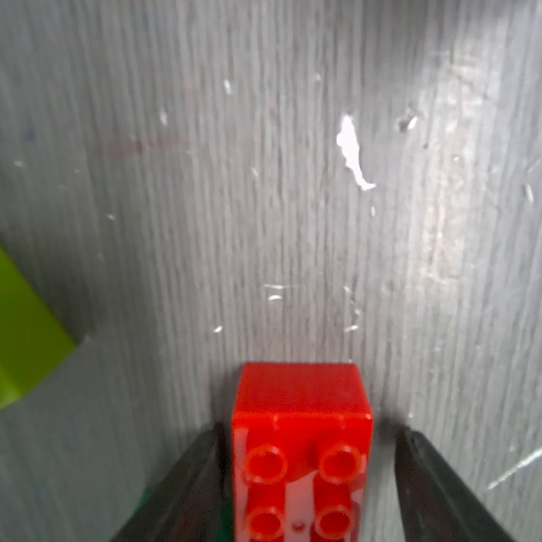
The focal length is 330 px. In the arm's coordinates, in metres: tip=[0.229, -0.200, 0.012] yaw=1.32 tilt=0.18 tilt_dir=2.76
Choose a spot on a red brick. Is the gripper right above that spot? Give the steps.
Red brick: at (300, 467)
Where the gripper would land: (304, 452)
Offset right in the picture ≈ -0.002 m
Offset up in the picture ≈ 0.015 m, after correcting for the viewing angle (in raw pixels, the point is below the landing spot)
Picture right, in the arm's axes = (cos(yaw), sin(yaw)) = (cos(1.32), sin(1.32)) = (0.248, 0.969)
Picture up, in the arm's axes = (-sin(yaw), cos(yaw)) = (-0.969, 0.248)
Move = offset right × picture right + offset up × picture up = -0.002 × (0.248, 0.969) + 0.015 × (-0.969, 0.248) = (-0.015, 0.002) m
Goal = tip + move = (0.229, -0.200) + (-0.015, 0.002) = (0.214, -0.198) m
Length of the move = √((-0.015)² + 0.002²) = 0.015 m
Lined up (within 0.02 m)? 0.015 < 0.02, so yes
